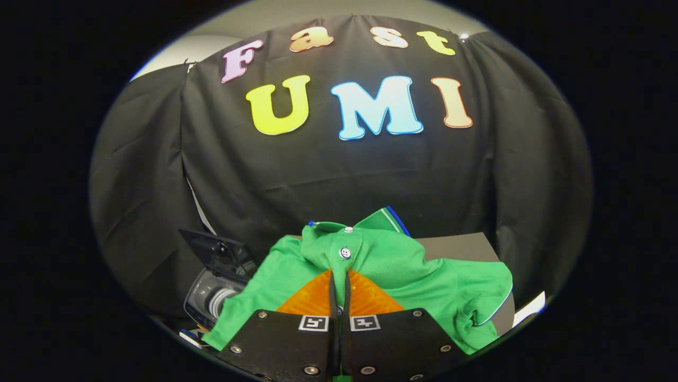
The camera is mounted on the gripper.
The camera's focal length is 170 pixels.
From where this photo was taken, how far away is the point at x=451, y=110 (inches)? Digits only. 20.9
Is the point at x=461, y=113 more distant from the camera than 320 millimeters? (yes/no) Yes.
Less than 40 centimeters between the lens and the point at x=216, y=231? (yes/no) No.
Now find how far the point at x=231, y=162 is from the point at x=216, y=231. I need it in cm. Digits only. 50.5
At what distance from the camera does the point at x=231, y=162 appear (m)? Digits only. 0.735
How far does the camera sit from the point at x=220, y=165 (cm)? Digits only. 72.6
